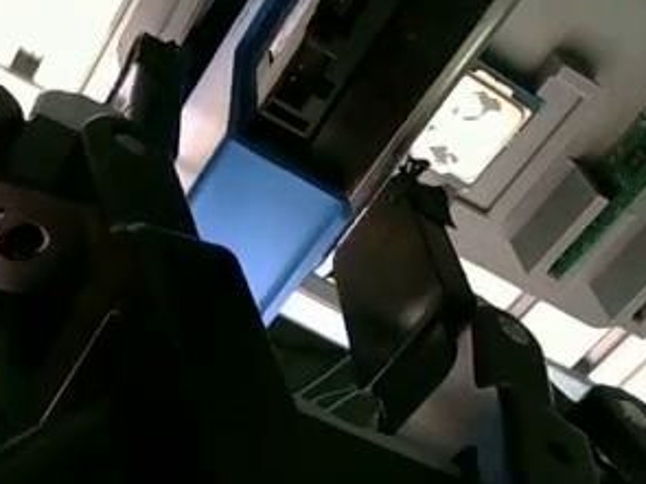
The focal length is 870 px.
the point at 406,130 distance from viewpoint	12.6 cm
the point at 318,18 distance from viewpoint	12.0 cm
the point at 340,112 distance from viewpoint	12.5 cm
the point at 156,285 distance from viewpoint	8.4 cm
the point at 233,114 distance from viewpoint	12.6 cm
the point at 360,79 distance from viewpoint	12.3 cm
